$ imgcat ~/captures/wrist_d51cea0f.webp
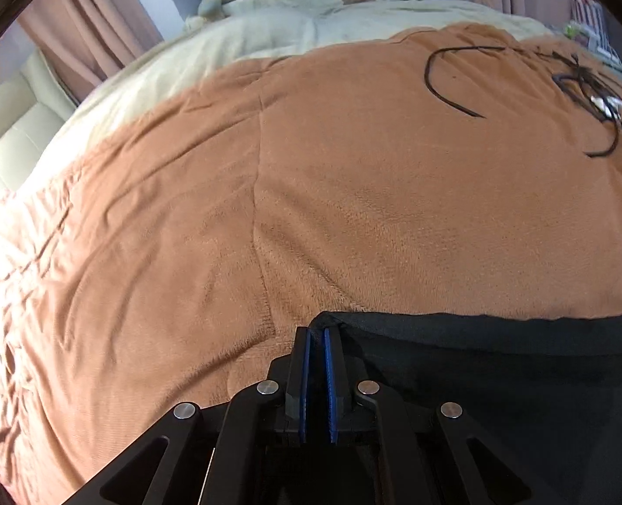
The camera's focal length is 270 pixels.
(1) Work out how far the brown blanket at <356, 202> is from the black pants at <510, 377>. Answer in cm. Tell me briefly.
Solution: Roughly 11 cm in a straight line.
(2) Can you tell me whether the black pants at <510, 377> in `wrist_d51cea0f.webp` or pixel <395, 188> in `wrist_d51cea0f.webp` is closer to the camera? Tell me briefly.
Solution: That's the black pants at <510, 377> in `wrist_d51cea0f.webp`.
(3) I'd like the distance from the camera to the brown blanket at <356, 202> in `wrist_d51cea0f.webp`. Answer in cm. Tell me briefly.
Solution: 14 cm, roughly.
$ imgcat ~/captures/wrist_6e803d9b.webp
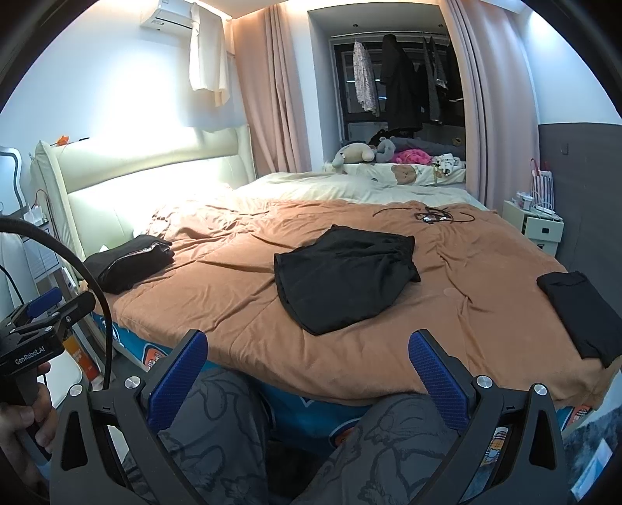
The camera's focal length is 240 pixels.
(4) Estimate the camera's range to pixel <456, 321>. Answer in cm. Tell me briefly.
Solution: Pixel <456, 321> sits about 39 cm away.
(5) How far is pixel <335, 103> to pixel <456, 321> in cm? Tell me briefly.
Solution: About 234 cm.
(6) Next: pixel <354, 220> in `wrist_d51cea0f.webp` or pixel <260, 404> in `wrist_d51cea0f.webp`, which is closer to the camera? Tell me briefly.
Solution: Pixel <260, 404> in `wrist_d51cea0f.webp` is nearer.
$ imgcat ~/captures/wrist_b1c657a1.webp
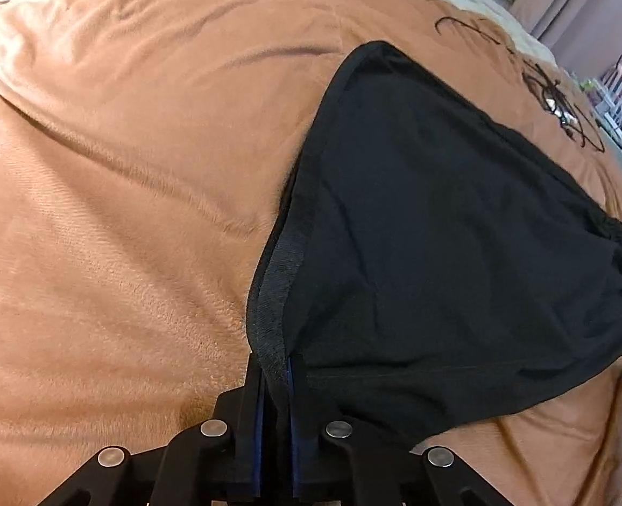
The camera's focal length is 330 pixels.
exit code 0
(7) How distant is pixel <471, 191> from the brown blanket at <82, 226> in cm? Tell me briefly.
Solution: About 24 cm.
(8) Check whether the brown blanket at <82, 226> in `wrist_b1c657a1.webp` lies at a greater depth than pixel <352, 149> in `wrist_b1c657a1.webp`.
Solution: no
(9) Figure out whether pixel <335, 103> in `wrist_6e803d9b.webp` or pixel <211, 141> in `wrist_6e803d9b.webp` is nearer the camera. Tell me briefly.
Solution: pixel <211, 141> in `wrist_6e803d9b.webp`
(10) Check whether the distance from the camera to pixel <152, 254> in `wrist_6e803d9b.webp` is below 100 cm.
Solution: yes
